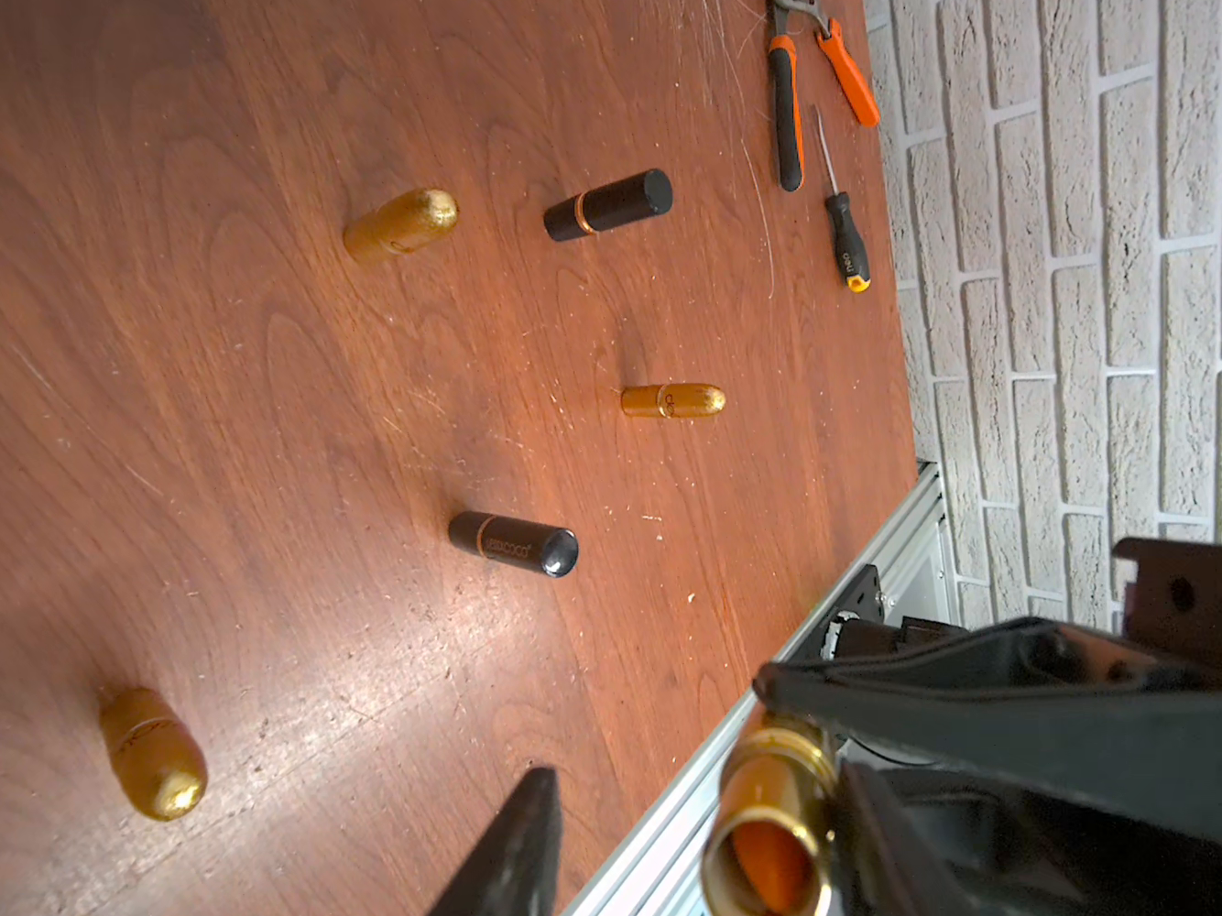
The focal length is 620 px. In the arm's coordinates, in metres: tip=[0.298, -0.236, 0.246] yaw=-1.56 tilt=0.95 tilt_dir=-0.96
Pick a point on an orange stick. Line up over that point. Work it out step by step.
Orange stick: at (767, 864)
Spot straight below the gripper: (704, 783)
Error right in the image ≈ 0.002 m
Error up in the image ≈ -0.008 m
Image right, in the arm's axes = (cos(yaw), sin(yaw)) = (cos(-1.56), sin(-1.56)) = (0.011, -1.000)
Image up, in the arm's axes = (-sin(yaw), cos(yaw)) = (1.000, 0.011)
Move = error right × image right + error up × image up = 0.002 × (0.011, -1.000) + (-0.008) × (1.000, 0.011) = (-0.008, -0.002) m
Target = tip + move = (0.298, -0.236) + (-0.008, -0.002) = (0.290, -0.238) m
Length of the move = √((-0.008)² + (-0.002)²) = 0.008 m
Already lined up (within 0.02 m)? 0.008 < 0.02, so yes
